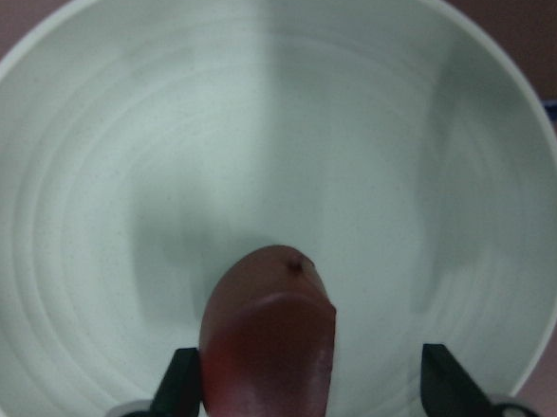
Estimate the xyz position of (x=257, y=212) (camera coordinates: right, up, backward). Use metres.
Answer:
(-0.007, -0.001, -0.154)

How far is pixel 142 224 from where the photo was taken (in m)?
0.151

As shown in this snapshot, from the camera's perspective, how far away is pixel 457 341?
0.561 feet

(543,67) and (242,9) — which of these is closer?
(242,9)

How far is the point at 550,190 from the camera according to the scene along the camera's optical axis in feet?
0.452

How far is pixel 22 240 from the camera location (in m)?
0.141

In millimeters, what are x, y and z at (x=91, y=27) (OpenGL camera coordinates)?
(-48, 47, -113)

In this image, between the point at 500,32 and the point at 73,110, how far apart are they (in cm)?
13.8

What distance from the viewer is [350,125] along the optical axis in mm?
146

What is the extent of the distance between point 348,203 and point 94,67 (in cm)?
9.1

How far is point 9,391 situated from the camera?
146mm

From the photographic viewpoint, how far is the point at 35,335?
152mm

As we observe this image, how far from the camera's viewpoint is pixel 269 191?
0.497ft

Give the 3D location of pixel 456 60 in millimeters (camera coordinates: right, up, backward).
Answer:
(51, 43, -126)

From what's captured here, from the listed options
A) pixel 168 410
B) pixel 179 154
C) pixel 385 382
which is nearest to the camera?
pixel 168 410

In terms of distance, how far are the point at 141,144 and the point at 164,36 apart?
1.38 inches

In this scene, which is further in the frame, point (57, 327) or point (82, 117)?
point (57, 327)

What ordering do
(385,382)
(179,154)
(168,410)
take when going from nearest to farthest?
(168,410)
(179,154)
(385,382)

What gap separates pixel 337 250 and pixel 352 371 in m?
0.056

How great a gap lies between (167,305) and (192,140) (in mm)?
63

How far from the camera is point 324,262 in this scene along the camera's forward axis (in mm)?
162

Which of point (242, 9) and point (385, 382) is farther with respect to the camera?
point (385, 382)

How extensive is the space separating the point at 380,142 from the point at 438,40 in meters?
0.037
